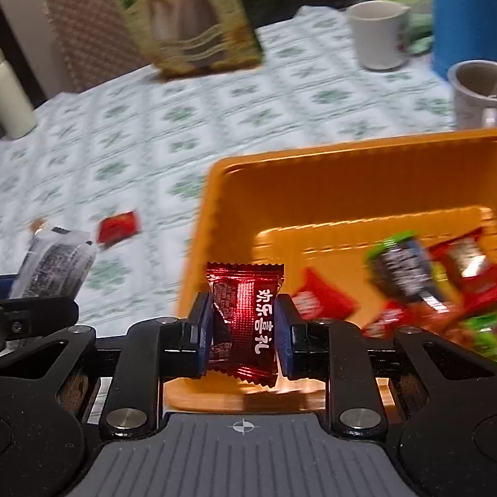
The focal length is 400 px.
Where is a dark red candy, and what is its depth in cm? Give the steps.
Position in the image: (245, 320)
Edge pixels: (241, 380), (245, 264)
Span in pixels = sqrt((245 - 241)**2 + (380 - 264)**2) = 116 px
Physical span ~ 4.1 cm
Distance = focal length * physical span / span in pixels = 400 * 4.1 / 116 = 14.1 cm
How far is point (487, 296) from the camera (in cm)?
23.6
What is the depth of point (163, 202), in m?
0.43
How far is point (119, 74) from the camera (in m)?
1.27
